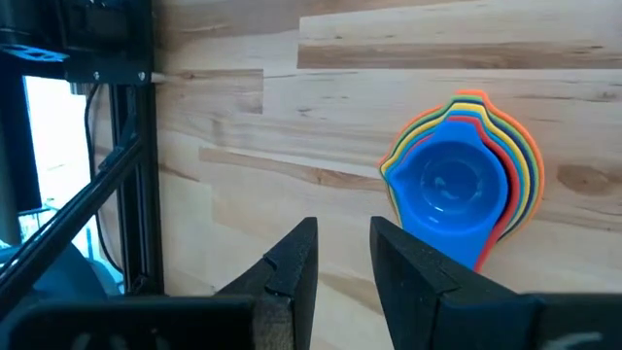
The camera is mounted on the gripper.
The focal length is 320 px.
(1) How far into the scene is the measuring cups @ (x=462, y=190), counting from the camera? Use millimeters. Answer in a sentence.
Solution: It's about 176 millimeters away.
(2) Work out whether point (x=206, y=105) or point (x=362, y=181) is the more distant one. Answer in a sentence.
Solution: Point (x=206, y=105) is farther.
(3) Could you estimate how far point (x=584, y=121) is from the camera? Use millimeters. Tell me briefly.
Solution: Close to 190 millimeters.
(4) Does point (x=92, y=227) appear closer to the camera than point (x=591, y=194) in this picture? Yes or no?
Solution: No
